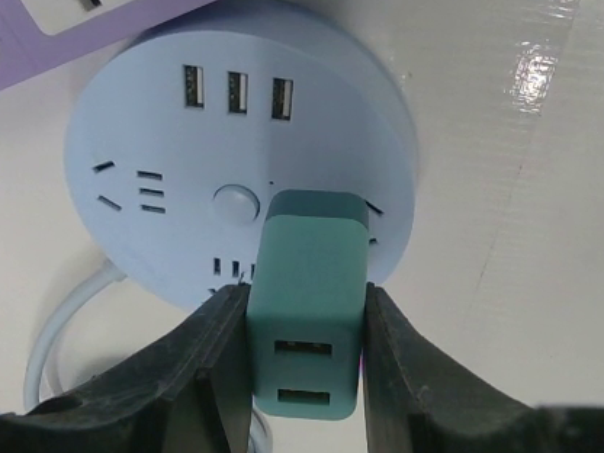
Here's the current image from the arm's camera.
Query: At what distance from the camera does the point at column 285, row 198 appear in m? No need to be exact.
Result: 0.15
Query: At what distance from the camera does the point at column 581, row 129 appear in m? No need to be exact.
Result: 0.17
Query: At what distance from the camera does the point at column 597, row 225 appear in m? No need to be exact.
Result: 0.19
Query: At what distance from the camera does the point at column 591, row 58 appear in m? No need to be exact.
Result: 0.16
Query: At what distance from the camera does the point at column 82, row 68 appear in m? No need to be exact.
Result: 0.19
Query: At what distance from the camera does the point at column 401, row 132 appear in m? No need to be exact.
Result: 0.16
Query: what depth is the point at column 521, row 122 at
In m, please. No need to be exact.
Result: 0.17
